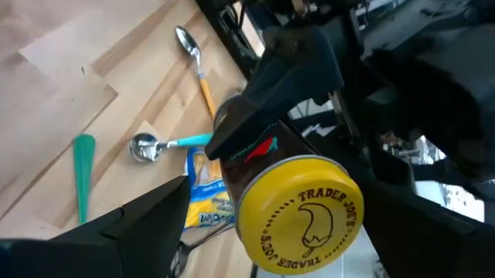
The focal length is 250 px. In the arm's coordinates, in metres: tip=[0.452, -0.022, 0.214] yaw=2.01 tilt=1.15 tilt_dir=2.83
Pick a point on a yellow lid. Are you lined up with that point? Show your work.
Yellow lid: pixel (302, 209)
Where the gripper would land if lowered vertically: (53, 214)
Offset right in the picture ≈ -0.014 m, after correcting for the viewing angle (in raw pixels, the point is right of the landing spot)
Offset up in the picture ≈ -0.013 m
Picture right, in the arm's axes = (cos(yaw), sin(yaw)) = (cos(2.01), sin(2.01)) = (-0.425, 0.905)
Picture up, in the arm's axes = (-sin(yaw), cos(yaw)) = (-0.905, -0.425)
Move = offset right × picture right + offset up × picture up = -0.014 × (-0.425, 0.905) + (-0.013) × (-0.905, -0.425) = (0.018, -0.007) m
Goal = tip + move = (0.452, -0.022) + (0.018, -0.007) = (0.470, -0.029) m
Length of the move = √(0.018² + (-0.007)²) = 0.019 m
Lined up (within 0.02 m)? 0.019 < 0.02, so yes
